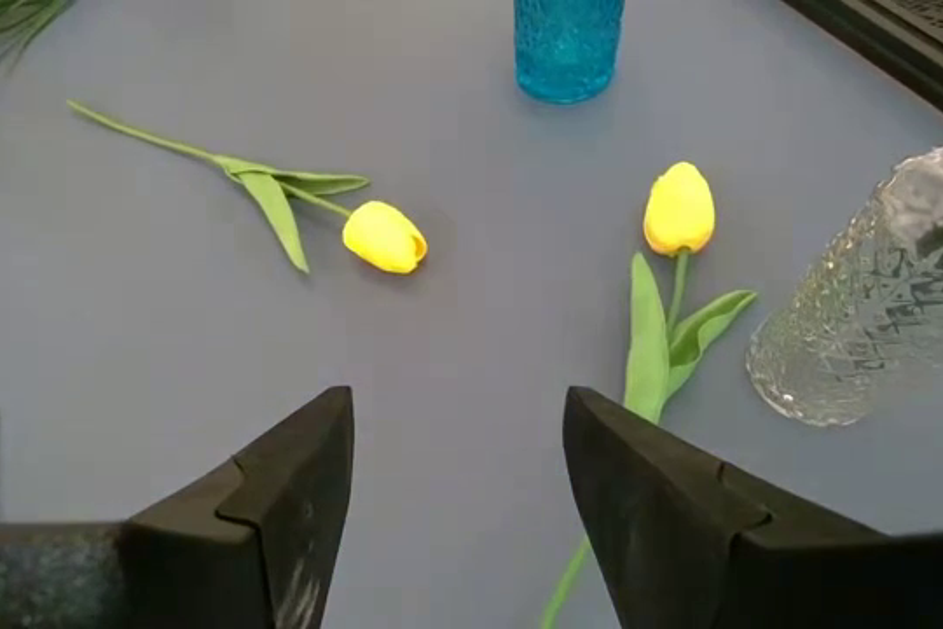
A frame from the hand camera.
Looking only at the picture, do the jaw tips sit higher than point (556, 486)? Yes.
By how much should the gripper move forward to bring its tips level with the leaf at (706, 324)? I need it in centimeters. Still 15 centimeters.
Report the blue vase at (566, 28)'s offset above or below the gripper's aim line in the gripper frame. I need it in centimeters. The gripper should go 10 centimeters up.
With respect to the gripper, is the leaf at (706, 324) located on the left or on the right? That's right.
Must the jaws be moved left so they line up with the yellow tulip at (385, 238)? yes
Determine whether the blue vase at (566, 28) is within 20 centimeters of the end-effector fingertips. no
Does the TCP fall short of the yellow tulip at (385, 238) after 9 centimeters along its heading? yes
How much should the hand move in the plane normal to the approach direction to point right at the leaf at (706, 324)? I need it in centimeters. The gripper should go 13 centimeters right and 4 centimeters down.
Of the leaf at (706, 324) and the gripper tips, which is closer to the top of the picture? The leaf at (706, 324) is nearer the top of the picture than the gripper tips.
